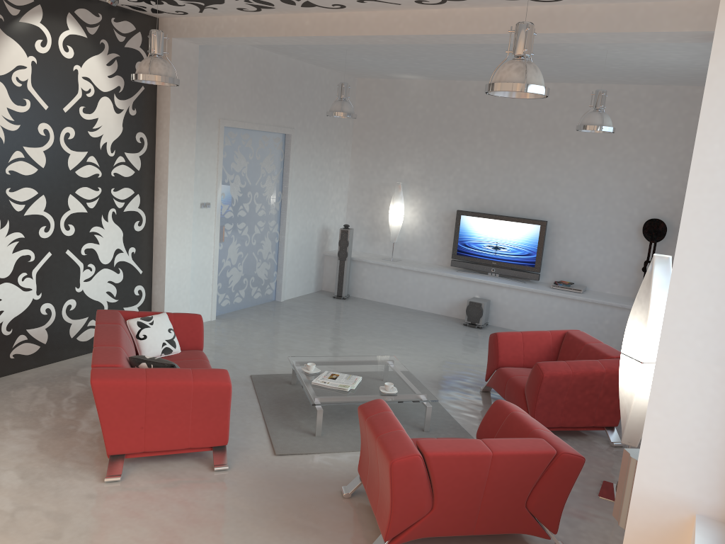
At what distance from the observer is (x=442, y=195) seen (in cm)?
989

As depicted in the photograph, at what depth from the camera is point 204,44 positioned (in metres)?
6.82

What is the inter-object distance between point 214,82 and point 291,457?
15.6 feet

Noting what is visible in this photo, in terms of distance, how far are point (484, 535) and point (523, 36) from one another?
305 centimetres

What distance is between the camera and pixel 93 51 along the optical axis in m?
6.02

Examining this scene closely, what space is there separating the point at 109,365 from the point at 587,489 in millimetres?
3532

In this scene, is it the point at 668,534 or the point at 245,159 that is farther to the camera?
the point at 245,159

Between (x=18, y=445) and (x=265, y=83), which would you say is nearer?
(x=18, y=445)

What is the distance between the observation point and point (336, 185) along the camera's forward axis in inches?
407

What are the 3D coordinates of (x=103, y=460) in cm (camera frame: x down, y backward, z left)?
(133, -444, 183)

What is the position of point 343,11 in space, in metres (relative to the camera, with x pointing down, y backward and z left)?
(-2.31, -5.57, 0.17)

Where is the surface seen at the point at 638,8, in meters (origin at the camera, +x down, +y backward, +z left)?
(-1.88, -4.47, -1.97)

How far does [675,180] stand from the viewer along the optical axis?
8.31 m

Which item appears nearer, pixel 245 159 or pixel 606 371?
pixel 606 371

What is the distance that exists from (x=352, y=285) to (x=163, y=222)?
12.8ft

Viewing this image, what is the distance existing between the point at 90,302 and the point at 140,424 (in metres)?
2.64

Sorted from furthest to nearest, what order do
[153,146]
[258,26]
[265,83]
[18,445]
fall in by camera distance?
[265,83] → [153,146] → [258,26] → [18,445]

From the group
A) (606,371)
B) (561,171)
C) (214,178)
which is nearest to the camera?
(606,371)

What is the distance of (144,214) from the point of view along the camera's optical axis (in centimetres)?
690

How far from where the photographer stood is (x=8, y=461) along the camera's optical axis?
4320 millimetres

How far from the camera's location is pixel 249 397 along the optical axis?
577cm

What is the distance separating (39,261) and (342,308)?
4.47m

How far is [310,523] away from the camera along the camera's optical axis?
3.90 m
